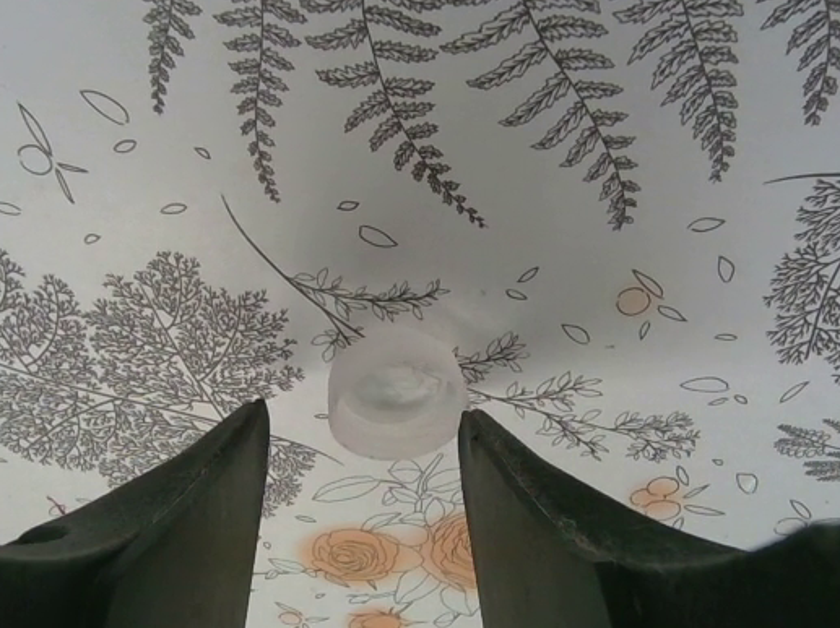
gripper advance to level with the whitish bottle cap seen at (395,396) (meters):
0.01
